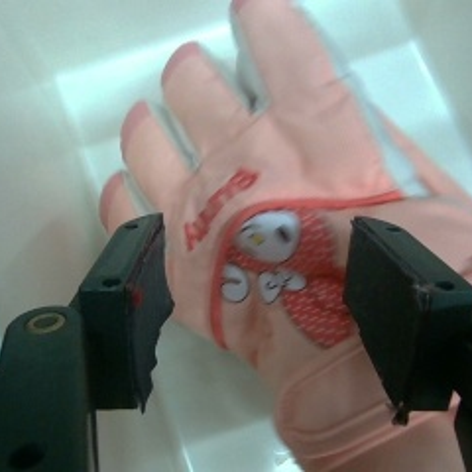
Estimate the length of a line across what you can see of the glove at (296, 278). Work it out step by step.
Actual size: about 7.8 cm
Edge pixels: (225, 347), (424, 157)
Size in the image = sqrt((424 - 225)^2 + (347 - 157)^2) = 275 px
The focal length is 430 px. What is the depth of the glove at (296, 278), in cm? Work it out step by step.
Depth = focal length * actual size / size in the image = 430 * 7.8 / 275 = 12.2 cm
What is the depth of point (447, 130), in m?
0.237
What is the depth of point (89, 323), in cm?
7.3
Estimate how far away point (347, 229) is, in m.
0.099
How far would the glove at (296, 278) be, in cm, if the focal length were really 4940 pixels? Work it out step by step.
Depth = focal length * actual size / size in the image = 4940 * 7.8 / 275 = 140.1 cm
